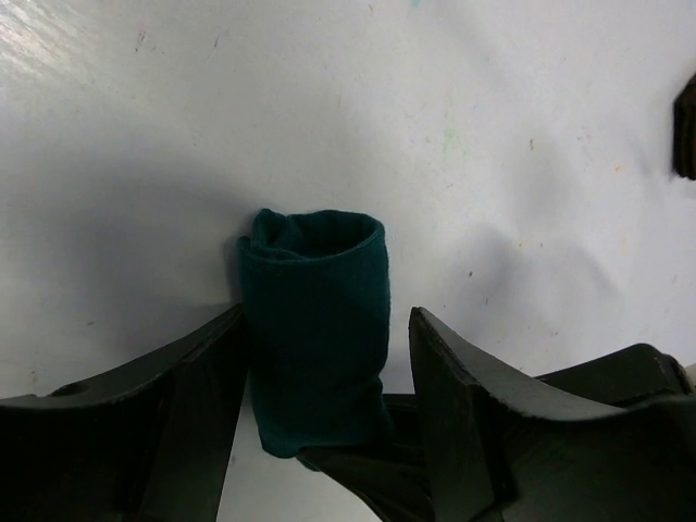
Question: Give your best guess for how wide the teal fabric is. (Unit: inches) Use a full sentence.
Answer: The teal fabric measures 1.8in across.

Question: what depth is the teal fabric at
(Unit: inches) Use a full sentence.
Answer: The teal fabric lies at roughly 4.8in from the camera.

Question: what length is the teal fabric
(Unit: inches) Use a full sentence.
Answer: The longest measurement of the teal fabric is around 3.1in.

